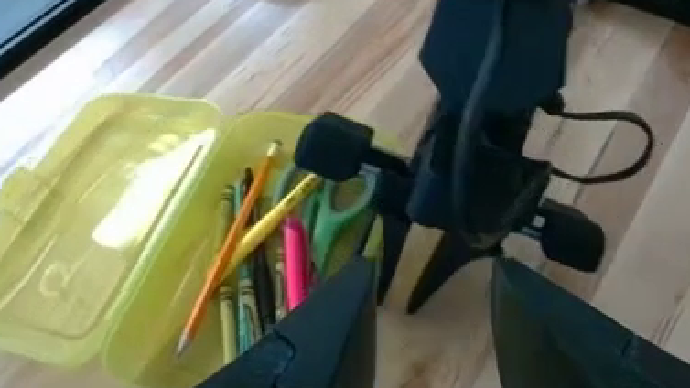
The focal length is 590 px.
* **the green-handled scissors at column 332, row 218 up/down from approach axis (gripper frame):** Down: 0.10 metres.
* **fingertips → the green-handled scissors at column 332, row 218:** 0.30 metres.
